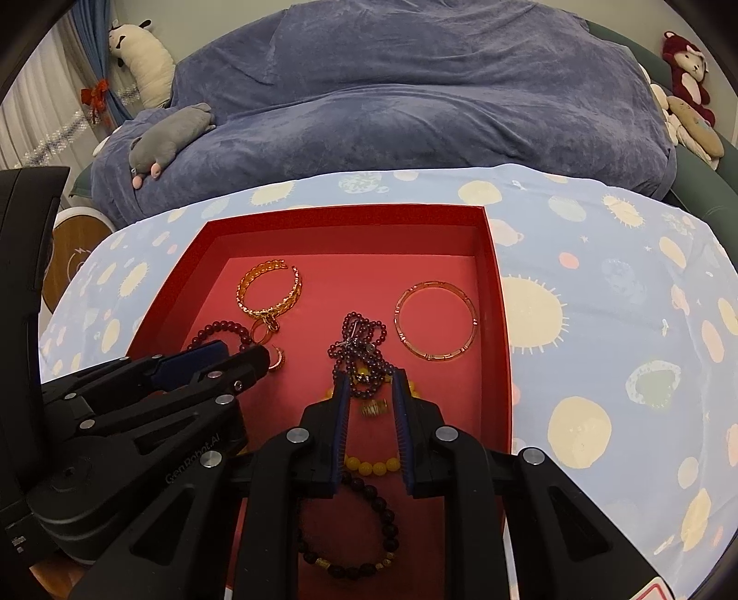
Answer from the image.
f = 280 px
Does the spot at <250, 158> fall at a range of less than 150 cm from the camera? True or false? true
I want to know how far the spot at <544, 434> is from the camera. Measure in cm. roughly 13.1 cm
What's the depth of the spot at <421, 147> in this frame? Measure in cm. roughly 63.0 cm
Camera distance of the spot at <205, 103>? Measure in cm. roughly 88.7 cm
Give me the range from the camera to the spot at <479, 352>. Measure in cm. roughly 16.7 cm
